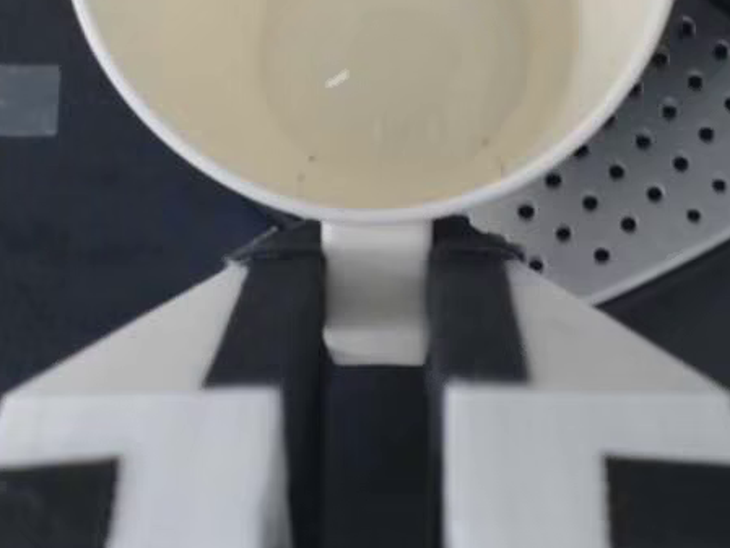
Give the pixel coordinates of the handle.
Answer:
[374,287]

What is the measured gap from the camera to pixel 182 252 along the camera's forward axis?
26.0 centimetres

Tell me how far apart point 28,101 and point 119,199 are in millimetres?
35

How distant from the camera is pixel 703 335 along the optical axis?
25.4cm

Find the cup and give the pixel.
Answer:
(371,25)

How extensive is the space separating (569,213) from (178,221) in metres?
0.098

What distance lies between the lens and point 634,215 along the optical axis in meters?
0.225

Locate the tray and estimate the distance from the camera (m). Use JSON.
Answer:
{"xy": [690, 161], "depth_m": 0.226}

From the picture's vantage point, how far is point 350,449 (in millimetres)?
254

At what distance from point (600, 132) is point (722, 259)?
5.4 cm

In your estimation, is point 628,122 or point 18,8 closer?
point 628,122

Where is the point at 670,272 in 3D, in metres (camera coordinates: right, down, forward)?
(0.066, 0.000, 0.225)

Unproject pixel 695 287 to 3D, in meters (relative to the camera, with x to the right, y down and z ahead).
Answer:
(0.081, 0.003, 0.256)

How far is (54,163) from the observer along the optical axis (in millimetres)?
263

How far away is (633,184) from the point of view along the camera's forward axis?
226 mm

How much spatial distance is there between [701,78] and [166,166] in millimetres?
130

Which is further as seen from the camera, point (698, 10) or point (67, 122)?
point (67, 122)

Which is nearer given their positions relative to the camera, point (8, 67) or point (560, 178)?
point (560, 178)

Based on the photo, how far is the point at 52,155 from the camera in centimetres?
26.4

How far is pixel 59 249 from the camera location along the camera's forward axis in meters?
0.261
